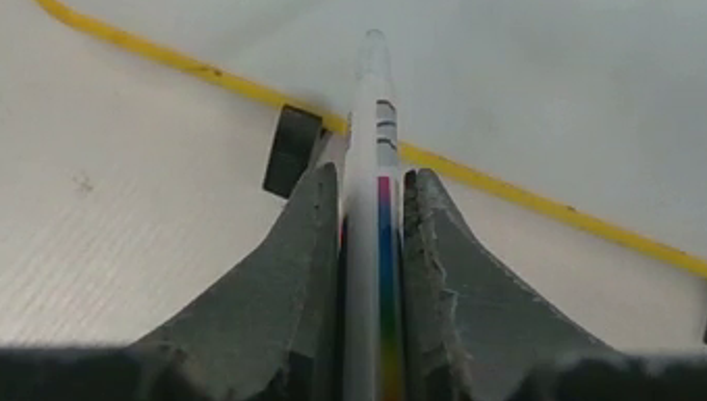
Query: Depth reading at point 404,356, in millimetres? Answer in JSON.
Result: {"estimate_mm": 104}
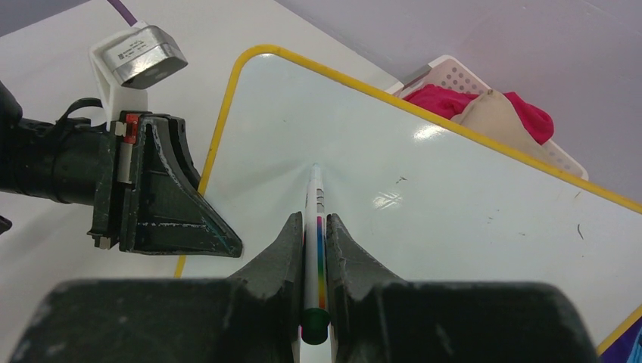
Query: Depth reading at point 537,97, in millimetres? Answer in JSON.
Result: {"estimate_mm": 528}
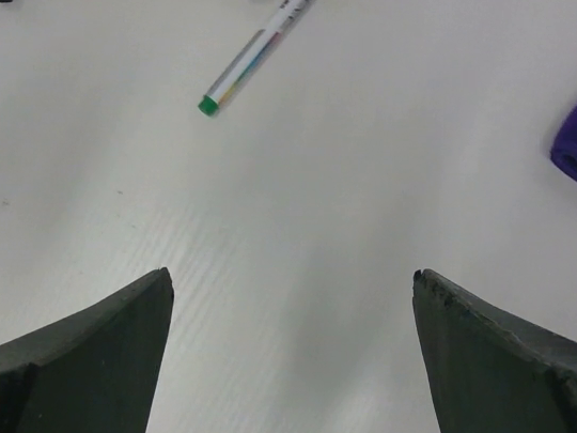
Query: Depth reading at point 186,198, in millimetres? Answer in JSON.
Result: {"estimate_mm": 258}
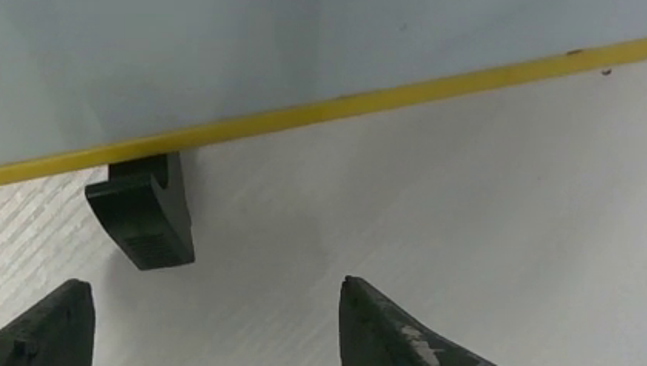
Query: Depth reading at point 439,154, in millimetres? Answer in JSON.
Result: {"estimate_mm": 163}
